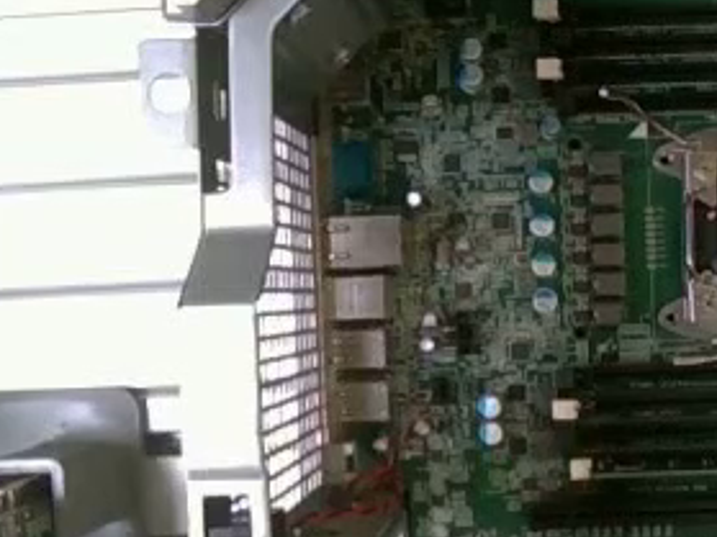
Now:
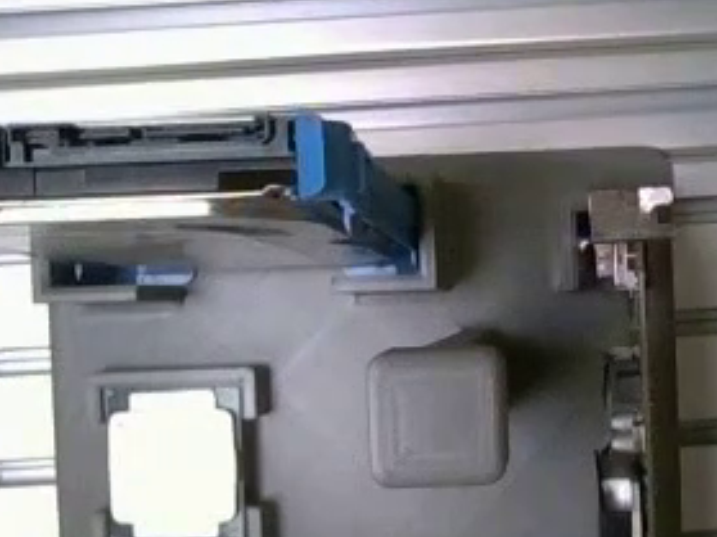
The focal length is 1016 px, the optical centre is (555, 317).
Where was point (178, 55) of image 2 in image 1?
out of view
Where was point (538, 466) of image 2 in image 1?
out of view
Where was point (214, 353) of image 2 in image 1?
out of view
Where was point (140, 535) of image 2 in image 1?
out of view
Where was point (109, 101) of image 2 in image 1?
out of view
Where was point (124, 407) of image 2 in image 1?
out of view
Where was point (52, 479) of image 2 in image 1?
out of view
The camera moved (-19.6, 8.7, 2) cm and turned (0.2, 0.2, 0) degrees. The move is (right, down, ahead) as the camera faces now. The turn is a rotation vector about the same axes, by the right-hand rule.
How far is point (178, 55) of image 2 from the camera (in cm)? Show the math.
Match in image 1: out of view, so can't triangulate
Depth ≈ 35.9 cm
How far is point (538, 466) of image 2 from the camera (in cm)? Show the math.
Match in image 1: out of view, so can't triangulate
Depth ≈ 35.3 cm
